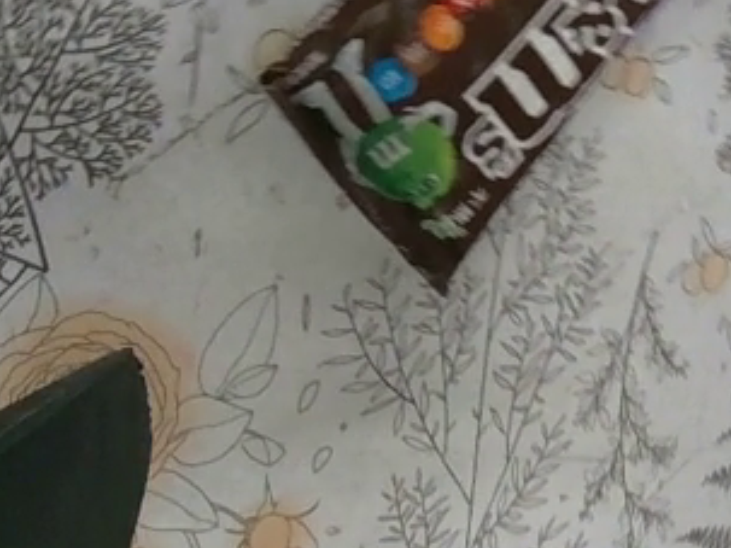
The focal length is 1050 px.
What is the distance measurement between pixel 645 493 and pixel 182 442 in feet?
0.438

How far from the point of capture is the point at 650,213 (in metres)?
0.259

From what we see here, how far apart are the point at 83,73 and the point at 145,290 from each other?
43 millimetres

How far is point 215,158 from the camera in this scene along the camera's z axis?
20.6 centimetres

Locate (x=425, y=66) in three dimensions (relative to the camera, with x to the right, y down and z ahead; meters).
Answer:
(0.012, -0.041, 0.203)

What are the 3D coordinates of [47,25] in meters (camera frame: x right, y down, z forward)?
(-0.055, -0.044, 0.186)

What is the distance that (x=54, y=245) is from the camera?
196 millimetres

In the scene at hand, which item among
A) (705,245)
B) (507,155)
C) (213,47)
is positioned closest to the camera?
(213,47)

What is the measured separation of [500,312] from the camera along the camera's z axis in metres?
0.245

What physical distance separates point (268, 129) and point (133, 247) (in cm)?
3.5

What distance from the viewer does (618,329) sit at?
10.35 inches

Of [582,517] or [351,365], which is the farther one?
[582,517]

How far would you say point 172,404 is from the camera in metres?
0.214

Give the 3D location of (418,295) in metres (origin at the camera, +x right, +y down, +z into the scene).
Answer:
(0.012, 0.005, 0.234)

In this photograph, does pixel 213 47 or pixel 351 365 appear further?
pixel 351 365

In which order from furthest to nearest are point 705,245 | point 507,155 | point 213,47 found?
point 705,245 > point 507,155 > point 213,47

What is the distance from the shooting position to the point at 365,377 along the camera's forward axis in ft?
0.763

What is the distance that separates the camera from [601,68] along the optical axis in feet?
0.794

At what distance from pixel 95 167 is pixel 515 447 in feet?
0.404

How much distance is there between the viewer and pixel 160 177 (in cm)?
20.2

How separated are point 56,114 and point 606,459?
16.3cm

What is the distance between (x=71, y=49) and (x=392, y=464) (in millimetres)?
115

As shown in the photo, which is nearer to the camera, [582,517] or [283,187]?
[283,187]
